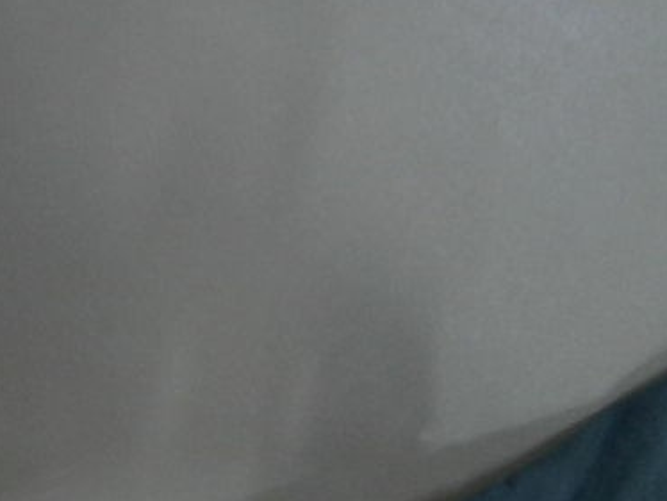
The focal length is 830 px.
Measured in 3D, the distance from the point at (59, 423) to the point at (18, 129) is 5.2 centimeters.
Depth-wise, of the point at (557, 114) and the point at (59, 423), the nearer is the point at (59, 423).
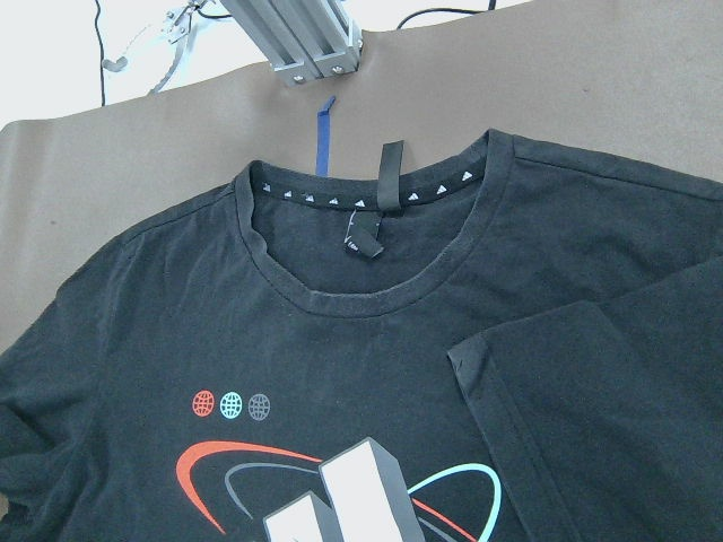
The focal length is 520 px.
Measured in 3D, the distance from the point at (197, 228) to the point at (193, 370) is 11.2 centimeters.
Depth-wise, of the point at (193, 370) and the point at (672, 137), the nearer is the point at (672, 137).
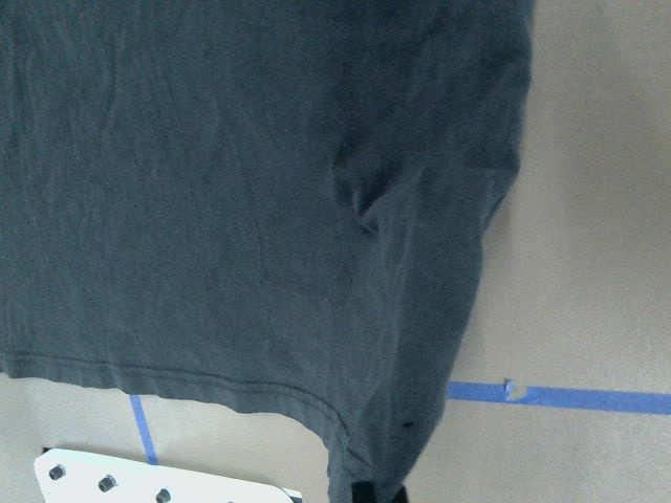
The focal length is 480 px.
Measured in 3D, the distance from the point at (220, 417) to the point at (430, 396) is 19.1 centimeters.
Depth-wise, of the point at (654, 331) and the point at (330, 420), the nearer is the point at (654, 331).
